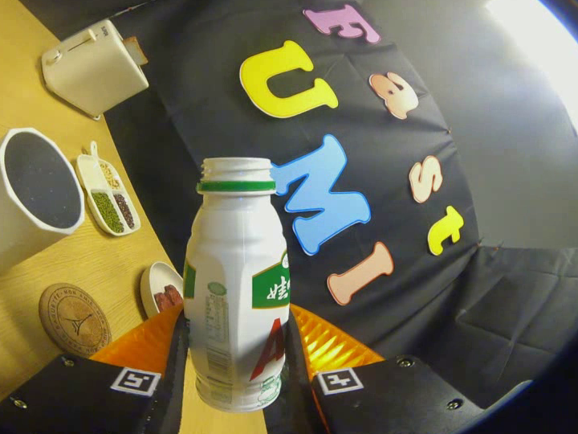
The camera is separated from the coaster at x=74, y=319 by 154 millimetres.
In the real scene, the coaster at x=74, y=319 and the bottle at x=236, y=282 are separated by 182 millimetres, point to point.
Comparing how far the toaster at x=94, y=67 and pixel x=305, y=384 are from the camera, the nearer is pixel x=305, y=384.
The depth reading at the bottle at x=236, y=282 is 102 millimetres.
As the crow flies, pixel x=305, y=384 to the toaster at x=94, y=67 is 513 millimetres.
